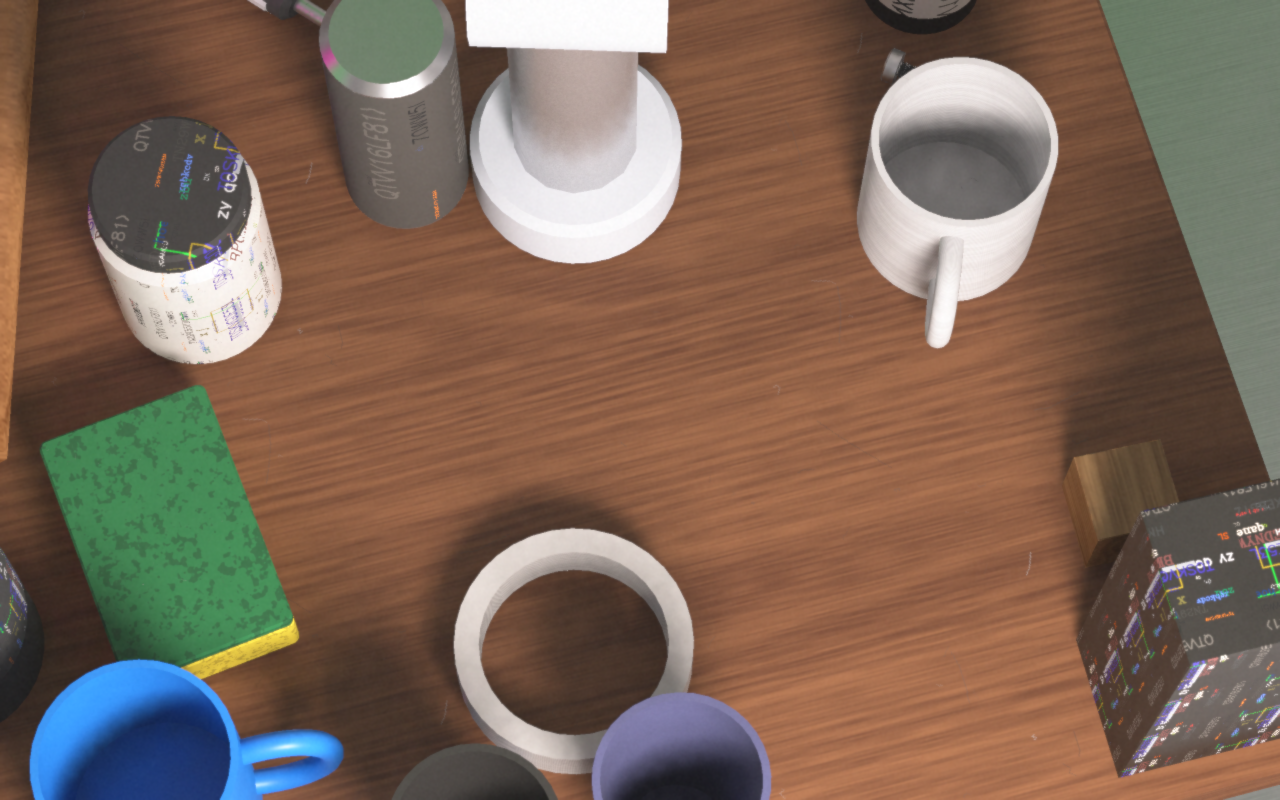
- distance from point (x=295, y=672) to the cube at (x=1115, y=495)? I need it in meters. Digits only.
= 0.34
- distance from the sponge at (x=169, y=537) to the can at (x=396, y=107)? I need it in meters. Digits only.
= 0.20
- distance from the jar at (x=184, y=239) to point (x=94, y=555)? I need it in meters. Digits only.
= 0.14
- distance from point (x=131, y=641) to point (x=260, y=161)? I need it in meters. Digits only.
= 0.23
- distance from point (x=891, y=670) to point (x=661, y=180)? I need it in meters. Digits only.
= 0.23
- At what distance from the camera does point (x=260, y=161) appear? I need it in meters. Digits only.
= 1.33
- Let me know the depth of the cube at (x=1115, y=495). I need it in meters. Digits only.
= 1.24
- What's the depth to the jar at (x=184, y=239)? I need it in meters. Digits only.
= 1.20
